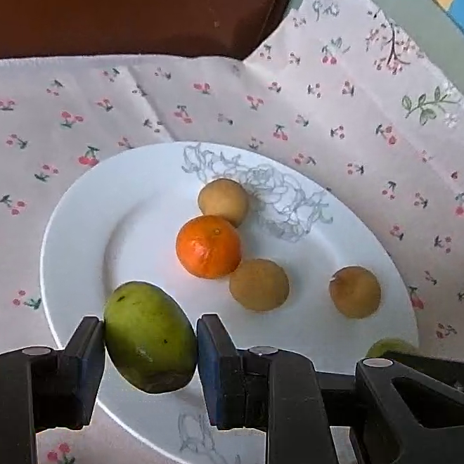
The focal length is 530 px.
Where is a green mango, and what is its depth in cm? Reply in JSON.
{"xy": [147, 332], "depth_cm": 14.0}
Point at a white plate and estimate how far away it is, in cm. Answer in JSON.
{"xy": [112, 228], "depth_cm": 26.3}
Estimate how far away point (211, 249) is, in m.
0.248
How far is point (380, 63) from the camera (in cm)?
34.4
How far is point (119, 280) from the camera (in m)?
0.244
